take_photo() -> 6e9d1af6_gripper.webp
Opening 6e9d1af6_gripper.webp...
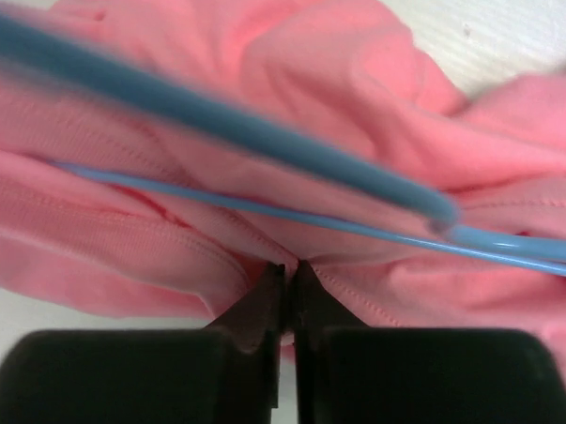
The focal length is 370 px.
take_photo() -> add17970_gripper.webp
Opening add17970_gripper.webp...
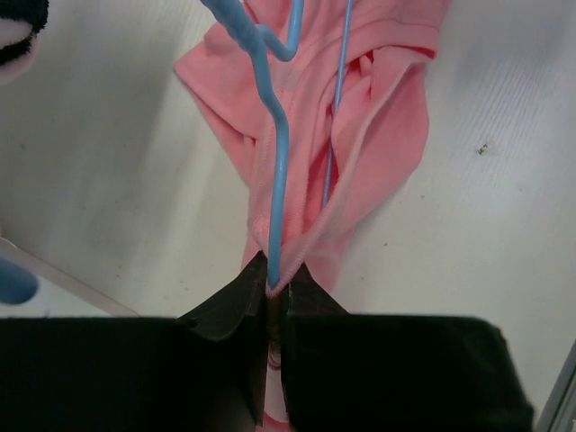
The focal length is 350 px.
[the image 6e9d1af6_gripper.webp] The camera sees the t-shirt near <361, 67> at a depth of 12 cm.
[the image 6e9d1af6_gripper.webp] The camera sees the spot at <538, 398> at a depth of 3 cm.
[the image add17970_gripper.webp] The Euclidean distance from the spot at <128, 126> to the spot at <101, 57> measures 6 cm.
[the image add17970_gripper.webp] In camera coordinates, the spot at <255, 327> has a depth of 10 cm.
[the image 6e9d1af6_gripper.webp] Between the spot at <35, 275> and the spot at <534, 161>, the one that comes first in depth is the spot at <534, 161>.
